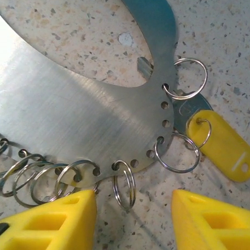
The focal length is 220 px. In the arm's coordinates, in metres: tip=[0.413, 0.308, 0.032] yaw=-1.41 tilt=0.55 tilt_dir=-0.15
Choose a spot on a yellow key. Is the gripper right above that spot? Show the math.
Yellow key: pixel (223, 146)
Where the gripper would land: (126, 189)
Gap right in the image: about 0.054 m
Gap up in the image: about 0.022 m
Image right, in the arm's axes = (cos(yaw), sin(yaw)) = (cos(-1.41), sin(-1.41)) = (0.160, -0.987)
Image up, in the arm's axes = (-sin(yaw), cos(yaw)) = (0.987, 0.160)
Move = gap right * image right + gap up * image up = 0.054 * (0.160, -0.987) + 0.022 * (0.987, 0.160) = (0.030, -0.050) m
New position = tip + move = (0.413, 0.308) + (0.030, -0.050) = (0.443, 0.258) m
Length of the move = sqrt(0.030^2 + (-0.050)^2) = 0.058 m
Lined up (within 0.02 m)? 0.058 >= 0.02, so no
